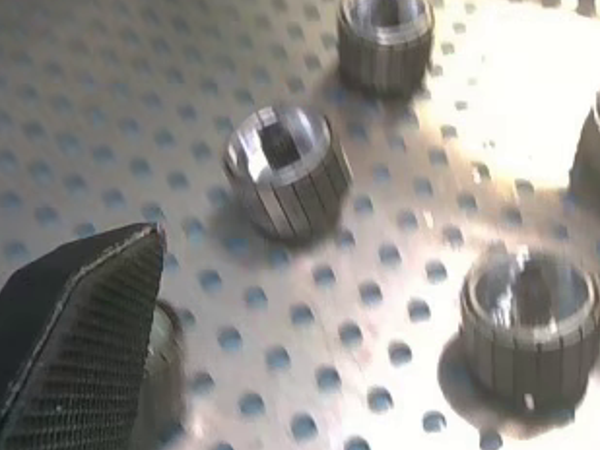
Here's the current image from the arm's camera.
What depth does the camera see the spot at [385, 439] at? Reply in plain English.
I'd say 0.182 m.
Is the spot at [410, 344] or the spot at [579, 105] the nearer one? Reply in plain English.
Looks like the spot at [410, 344].
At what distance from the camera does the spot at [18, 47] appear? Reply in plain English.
It's roughly 0.280 m from the lens.
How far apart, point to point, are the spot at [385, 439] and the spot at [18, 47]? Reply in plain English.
Estimated: 0.195 m.
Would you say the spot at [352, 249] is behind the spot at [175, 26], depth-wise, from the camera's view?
no
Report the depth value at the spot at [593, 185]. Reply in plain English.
Estimated at 0.225 m.
